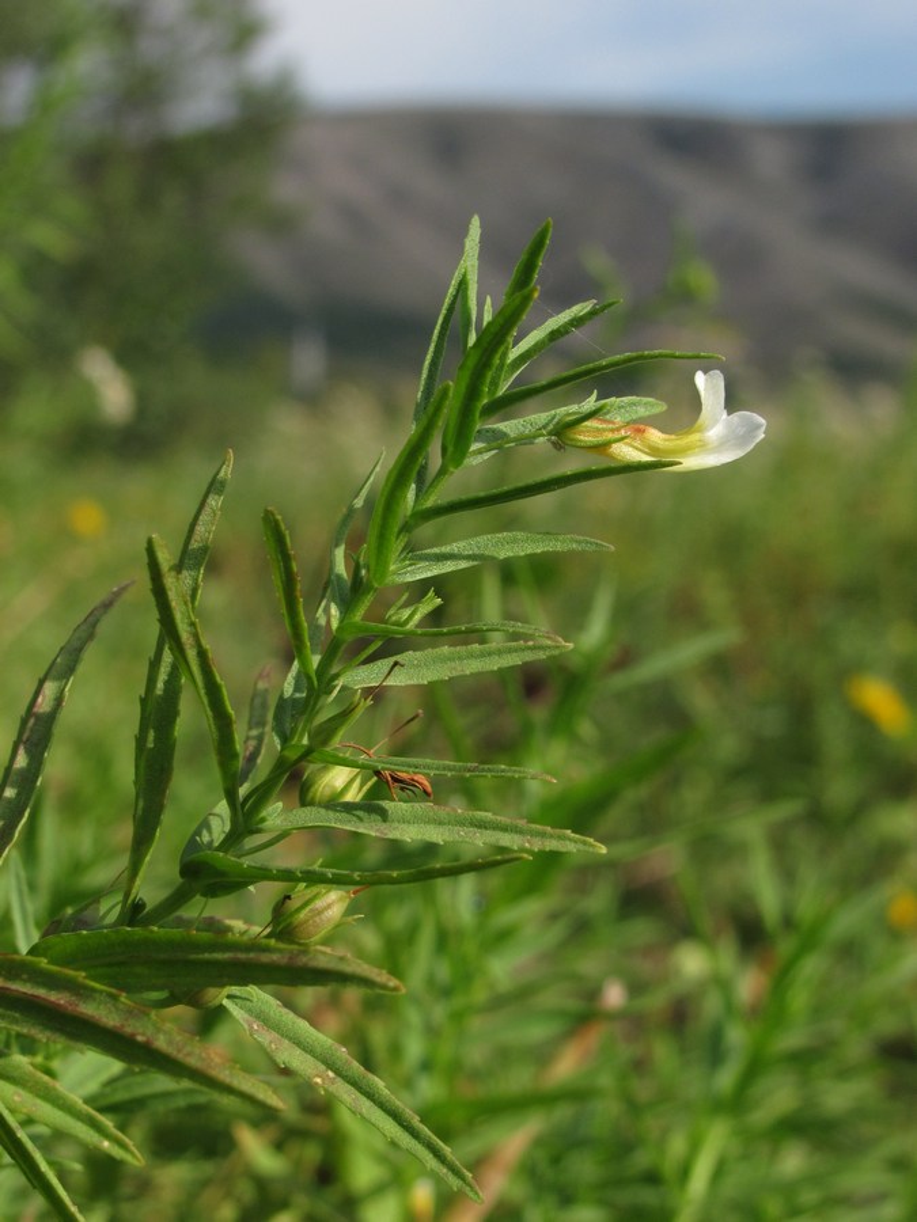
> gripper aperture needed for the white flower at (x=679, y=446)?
0.3 inches
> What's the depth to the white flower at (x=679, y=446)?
5.8 inches
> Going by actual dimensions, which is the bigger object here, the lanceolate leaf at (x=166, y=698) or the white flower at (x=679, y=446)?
The lanceolate leaf
